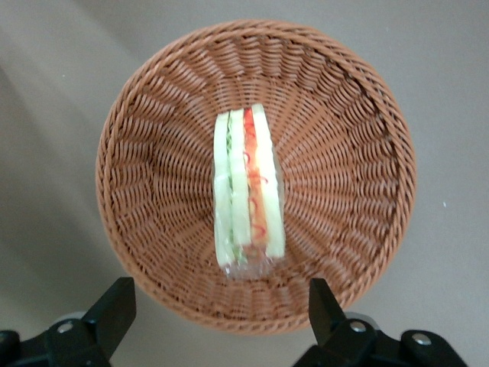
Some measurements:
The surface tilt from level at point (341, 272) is 56 deg.
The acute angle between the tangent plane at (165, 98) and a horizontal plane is 62 deg.
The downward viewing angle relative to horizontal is 80 deg.
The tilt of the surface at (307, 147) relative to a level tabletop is 4 deg.
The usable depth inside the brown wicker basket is 4.2 centimetres.
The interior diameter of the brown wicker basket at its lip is 27.5 centimetres.
